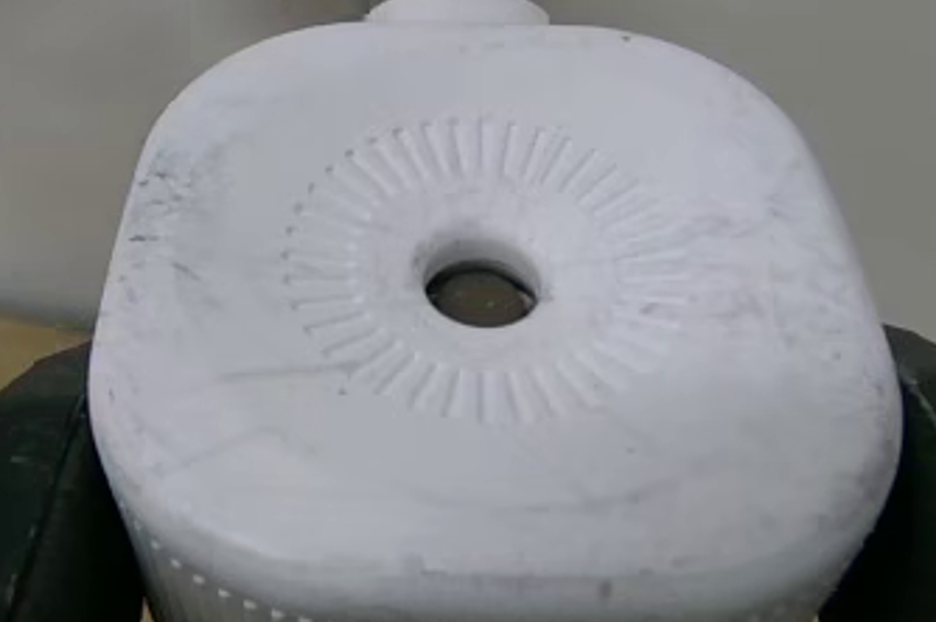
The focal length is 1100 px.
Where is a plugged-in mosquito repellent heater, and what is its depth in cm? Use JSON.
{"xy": [497, 404], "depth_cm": 7.1}
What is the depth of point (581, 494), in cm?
6.6
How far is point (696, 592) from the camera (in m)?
0.063
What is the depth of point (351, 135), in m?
0.088
